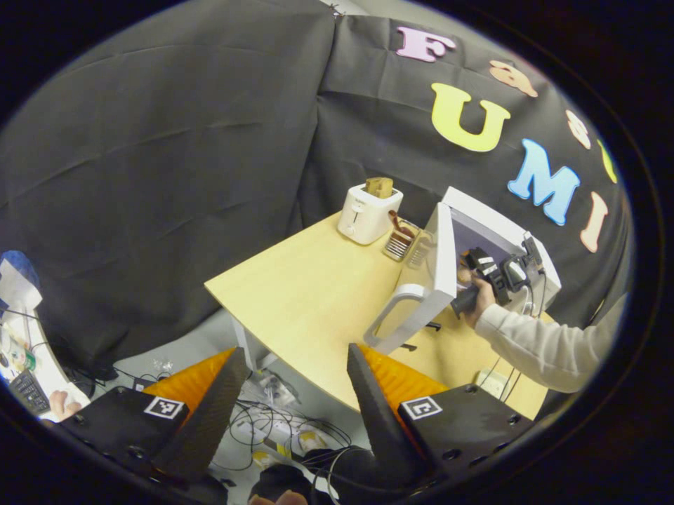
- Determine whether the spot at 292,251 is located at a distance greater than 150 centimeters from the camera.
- no
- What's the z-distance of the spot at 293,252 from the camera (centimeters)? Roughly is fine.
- ~62 centimeters
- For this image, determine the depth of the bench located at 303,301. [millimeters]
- ~492 millimeters
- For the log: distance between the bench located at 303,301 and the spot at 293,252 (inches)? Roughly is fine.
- ~7 inches
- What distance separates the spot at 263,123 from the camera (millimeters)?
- ~685 millimeters
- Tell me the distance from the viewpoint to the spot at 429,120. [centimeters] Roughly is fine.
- ~75 centimeters
